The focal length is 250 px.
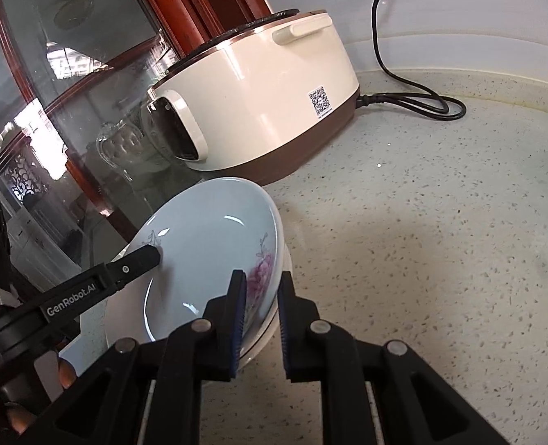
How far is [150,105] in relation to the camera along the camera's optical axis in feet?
0.810

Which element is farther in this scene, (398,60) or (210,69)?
(398,60)

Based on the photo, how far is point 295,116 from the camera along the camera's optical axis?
240 millimetres

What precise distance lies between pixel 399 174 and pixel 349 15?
294 mm

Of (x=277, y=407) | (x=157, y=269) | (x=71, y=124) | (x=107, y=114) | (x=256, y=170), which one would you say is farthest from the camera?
(x=107, y=114)

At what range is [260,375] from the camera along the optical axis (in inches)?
5.08

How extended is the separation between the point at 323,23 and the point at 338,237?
22.6 centimetres

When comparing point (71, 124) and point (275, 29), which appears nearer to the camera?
point (275, 29)

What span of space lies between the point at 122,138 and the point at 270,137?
363 millimetres

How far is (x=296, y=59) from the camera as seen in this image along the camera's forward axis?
21.7 centimetres

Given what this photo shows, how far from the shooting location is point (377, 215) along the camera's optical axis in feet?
0.607

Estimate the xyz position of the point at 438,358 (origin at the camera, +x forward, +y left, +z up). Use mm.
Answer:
(94, -86, -70)

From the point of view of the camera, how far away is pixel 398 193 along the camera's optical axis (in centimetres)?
19.1

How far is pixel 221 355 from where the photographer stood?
6.8 centimetres

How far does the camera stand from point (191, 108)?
0.713 feet

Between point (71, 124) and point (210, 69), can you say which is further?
point (71, 124)

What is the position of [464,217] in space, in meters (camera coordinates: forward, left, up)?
(0.143, -0.139, 0.003)

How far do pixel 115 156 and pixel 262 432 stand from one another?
1.677ft

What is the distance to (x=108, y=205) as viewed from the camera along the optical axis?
1.357ft

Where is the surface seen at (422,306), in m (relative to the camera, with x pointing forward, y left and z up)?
(0.120, -0.086, -0.048)

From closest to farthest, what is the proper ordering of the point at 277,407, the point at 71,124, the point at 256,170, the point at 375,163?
the point at 277,407 → the point at 375,163 → the point at 256,170 → the point at 71,124

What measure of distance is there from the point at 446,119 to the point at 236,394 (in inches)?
13.48

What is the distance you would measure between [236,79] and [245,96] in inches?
0.76
